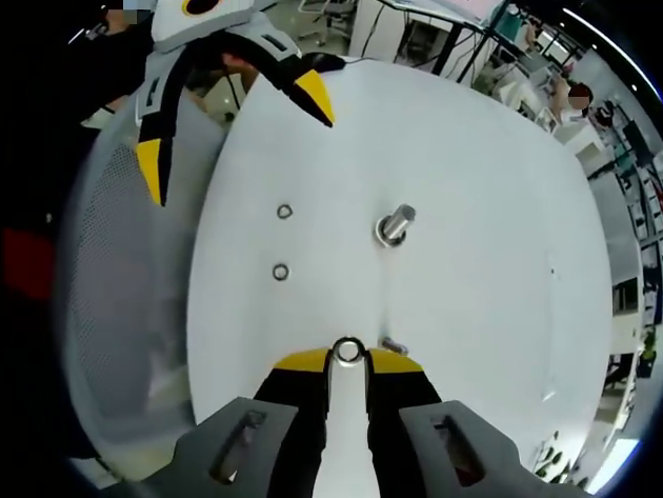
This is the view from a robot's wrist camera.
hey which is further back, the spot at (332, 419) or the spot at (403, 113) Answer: The spot at (403, 113) is further.
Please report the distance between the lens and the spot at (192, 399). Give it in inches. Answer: The camera is 7.3 inches from the spot at (192, 399).
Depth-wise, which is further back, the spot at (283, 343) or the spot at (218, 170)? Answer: the spot at (218, 170)
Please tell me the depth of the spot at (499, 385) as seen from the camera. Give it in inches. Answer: Around 8.1 inches.
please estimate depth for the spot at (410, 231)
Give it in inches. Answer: Its depth is about 10.1 inches.
